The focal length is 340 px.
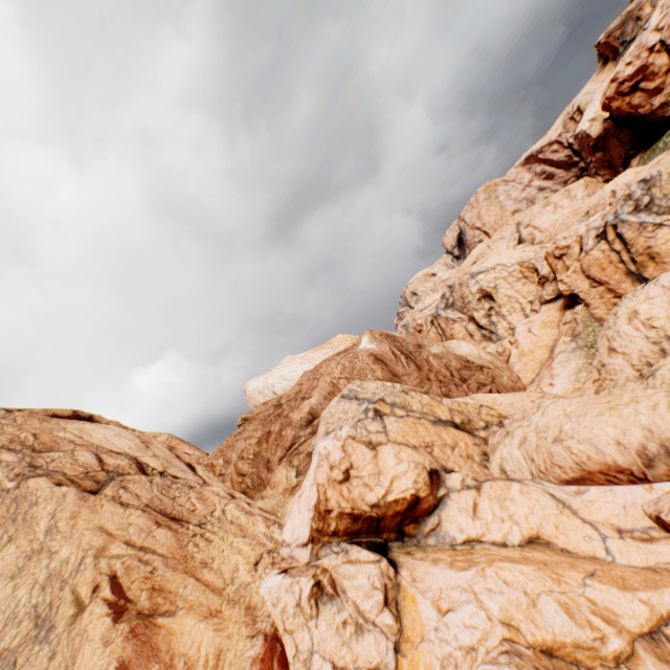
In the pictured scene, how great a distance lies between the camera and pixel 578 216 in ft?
148

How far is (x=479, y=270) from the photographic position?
46.2 m

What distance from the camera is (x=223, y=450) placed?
21016 millimetres

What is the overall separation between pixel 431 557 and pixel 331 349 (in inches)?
1050

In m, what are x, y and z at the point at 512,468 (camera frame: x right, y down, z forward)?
(6.48, 4.87, 12.23)

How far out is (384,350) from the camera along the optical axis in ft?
72.9

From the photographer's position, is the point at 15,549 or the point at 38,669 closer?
the point at 38,669

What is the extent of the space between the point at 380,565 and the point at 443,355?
17.5m

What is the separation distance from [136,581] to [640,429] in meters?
14.0

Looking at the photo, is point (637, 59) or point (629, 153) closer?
point (637, 59)

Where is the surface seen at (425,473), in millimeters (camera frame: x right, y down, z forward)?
(3151, 4826, 11656)

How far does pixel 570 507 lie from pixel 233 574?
10.4m

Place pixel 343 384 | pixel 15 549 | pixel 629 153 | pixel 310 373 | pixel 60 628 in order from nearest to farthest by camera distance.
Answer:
pixel 60 628, pixel 15 549, pixel 343 384, pixel 310 373, pixel 629 153

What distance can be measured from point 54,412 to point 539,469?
2879 centimetres

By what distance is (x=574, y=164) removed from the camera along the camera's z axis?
73.0 meters

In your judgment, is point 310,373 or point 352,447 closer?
point 352,447

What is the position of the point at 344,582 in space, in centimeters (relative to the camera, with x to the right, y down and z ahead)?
(29, 725, 980)

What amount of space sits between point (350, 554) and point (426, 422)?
240 inches

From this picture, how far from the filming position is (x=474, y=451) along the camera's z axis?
45.2ft

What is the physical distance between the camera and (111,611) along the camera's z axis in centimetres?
781

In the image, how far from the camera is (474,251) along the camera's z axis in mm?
70688

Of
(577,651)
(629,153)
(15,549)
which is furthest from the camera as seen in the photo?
(629,153)

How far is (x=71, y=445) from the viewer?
15141 mm
